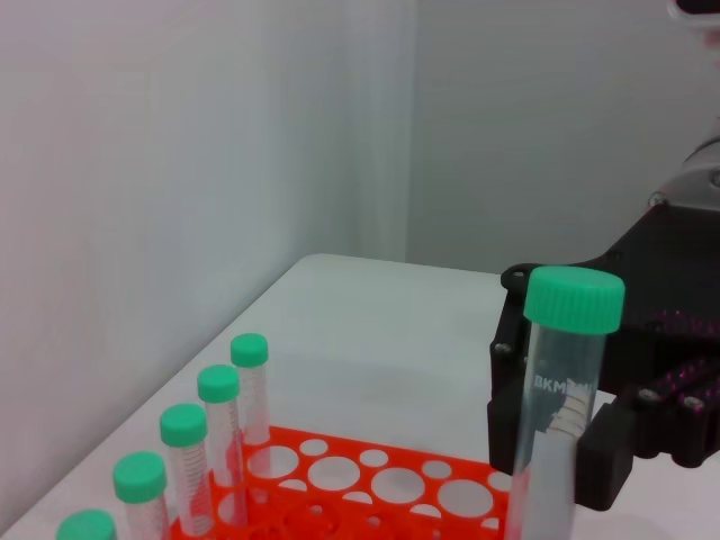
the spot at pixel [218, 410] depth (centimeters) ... 34
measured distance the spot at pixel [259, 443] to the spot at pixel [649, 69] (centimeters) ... 75
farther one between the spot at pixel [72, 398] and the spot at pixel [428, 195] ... spot at pixel [428, 195]
